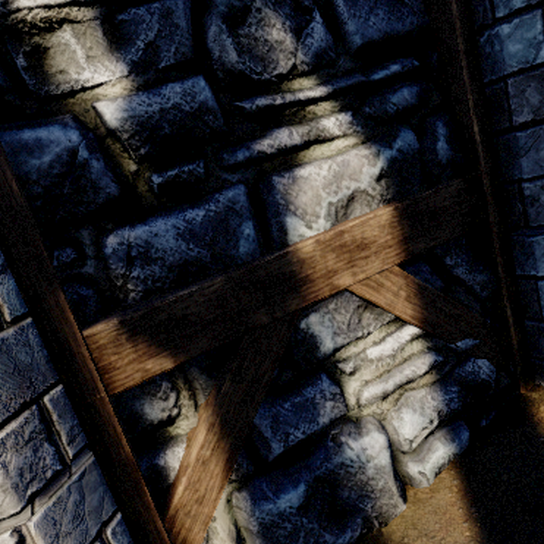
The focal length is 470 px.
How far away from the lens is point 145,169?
202cm

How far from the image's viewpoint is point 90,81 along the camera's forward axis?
187cm

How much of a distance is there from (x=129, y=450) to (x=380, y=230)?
1.48m

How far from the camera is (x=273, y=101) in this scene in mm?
2146

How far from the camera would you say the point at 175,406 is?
1.96 meters

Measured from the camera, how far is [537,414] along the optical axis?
103 inches

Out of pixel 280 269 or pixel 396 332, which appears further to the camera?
pixel 396 332

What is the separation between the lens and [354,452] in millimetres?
2235

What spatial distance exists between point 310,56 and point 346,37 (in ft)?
0.71

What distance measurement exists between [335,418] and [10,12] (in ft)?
7.07

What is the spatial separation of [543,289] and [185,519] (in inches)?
83.1

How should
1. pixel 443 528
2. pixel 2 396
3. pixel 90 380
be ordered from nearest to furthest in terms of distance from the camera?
1. pixel 2 396
2. pixel 90 380
3. pixel 443 528

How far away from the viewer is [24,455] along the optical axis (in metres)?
1.28

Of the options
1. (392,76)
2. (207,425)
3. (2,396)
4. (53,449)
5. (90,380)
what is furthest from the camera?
(392,76)

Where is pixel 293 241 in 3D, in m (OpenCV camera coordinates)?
(0.09, -0.13, 2.15)

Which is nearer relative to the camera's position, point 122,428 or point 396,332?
point 122,428

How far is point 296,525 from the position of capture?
6.82ft

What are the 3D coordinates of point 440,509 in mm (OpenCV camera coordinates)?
(819, 1174, 2298)

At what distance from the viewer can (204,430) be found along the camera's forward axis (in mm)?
1919

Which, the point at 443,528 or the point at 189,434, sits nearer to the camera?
the point at 189,434

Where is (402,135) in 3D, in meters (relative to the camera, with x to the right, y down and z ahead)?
(0.62, -0.65, 2.41)

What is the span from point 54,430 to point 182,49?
5.10 ft

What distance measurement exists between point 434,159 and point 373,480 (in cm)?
164
